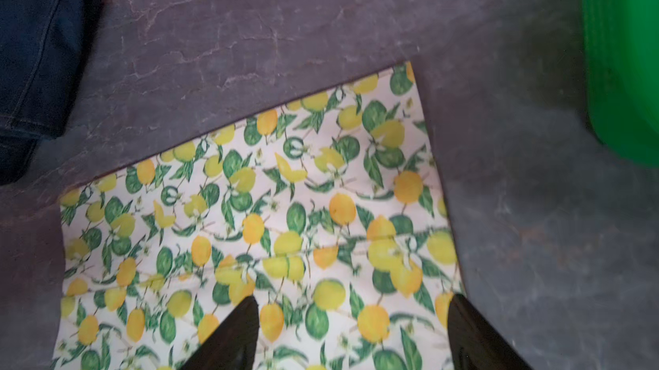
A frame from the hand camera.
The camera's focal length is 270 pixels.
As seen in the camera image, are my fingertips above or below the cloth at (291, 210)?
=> The fingertips appear below the cloth at (291, 210) in the camera image.
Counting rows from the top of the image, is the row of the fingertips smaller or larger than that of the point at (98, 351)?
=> The row number is smaller for the fingertips.
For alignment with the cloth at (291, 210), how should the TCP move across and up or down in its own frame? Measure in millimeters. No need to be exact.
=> The gripper should go 45 mm to the left and 47 mm down.
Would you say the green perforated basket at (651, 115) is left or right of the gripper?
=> Right, no doubt.
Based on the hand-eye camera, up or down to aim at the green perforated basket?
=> Up, in the image.
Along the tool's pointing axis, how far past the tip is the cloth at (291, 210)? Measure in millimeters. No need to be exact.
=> 120 mm more.
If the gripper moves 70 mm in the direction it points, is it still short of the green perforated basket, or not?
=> no
